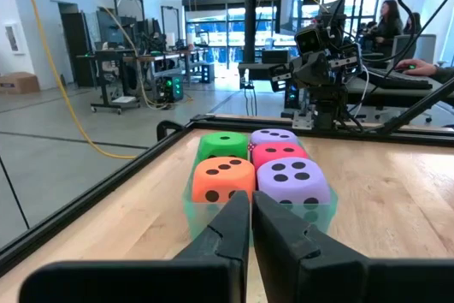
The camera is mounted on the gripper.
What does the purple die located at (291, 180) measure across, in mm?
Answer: 80 millimeters
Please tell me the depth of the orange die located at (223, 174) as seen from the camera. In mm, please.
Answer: 353 millimeters
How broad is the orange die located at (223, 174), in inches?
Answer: 3.1 inches
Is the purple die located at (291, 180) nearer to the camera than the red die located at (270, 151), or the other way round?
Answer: The purple die
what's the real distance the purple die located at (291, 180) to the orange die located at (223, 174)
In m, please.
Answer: 0.085 meters
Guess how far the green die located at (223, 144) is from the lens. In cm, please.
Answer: 45.8 centimeters
